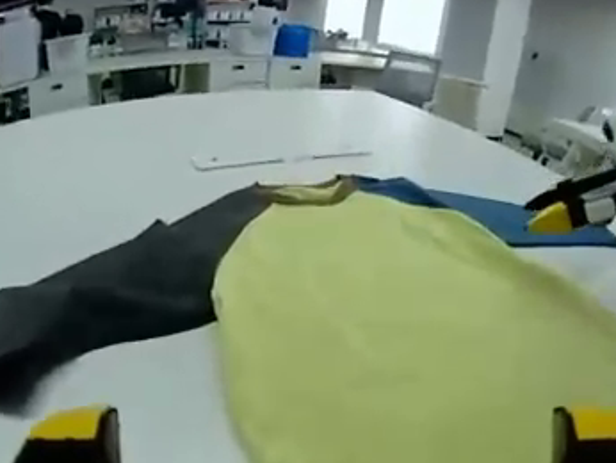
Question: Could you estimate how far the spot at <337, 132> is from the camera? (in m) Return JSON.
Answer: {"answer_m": 0.74}

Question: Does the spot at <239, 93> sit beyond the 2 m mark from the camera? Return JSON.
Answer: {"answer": false}

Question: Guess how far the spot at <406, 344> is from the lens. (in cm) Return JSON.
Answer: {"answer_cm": 26}

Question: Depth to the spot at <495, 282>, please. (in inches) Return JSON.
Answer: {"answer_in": 13}

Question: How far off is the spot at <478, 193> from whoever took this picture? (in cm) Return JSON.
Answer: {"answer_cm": 54}

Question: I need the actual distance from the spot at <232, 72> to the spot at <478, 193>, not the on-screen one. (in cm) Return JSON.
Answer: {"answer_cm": 214}

